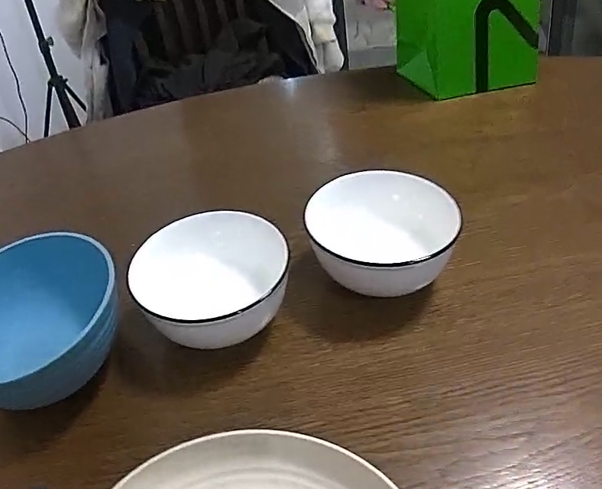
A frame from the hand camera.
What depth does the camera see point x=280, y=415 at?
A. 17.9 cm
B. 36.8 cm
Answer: B
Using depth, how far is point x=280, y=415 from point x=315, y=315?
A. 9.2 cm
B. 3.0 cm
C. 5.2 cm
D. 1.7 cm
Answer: A
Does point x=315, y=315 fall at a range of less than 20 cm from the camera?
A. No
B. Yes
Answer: A
